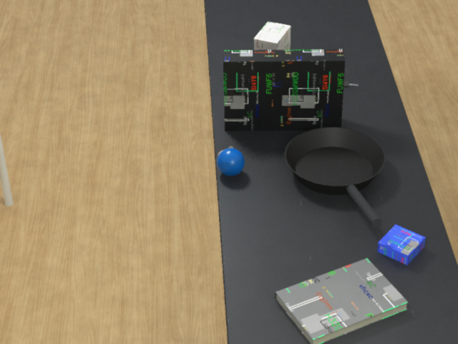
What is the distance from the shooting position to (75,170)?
12.634ft

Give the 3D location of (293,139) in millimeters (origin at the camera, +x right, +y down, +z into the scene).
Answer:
(156, -79, 2522)

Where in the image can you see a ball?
(230, 162)

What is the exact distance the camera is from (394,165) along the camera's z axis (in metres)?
2.50

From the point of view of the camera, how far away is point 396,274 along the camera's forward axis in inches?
86.49

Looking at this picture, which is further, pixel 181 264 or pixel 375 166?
pixel 181 264

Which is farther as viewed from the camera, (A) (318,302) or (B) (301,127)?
(B) (301,127)

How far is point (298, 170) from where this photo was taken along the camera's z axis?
2487mm

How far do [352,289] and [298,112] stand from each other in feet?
2.01

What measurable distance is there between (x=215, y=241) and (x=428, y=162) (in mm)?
902

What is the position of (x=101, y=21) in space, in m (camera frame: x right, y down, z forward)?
(-0.589, -0.695, 4.772)

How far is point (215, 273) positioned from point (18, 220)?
0.75 metres

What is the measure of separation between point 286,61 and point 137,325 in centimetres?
110.1

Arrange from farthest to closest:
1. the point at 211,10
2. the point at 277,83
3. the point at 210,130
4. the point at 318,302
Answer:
the point at 210,130
the point at 211,10
the point at 277,83
the point at 318,302

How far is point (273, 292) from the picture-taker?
215.8 cm

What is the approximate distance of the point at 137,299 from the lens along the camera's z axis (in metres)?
3.30

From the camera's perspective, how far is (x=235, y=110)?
2.60m

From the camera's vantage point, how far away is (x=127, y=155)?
3922 millimetres
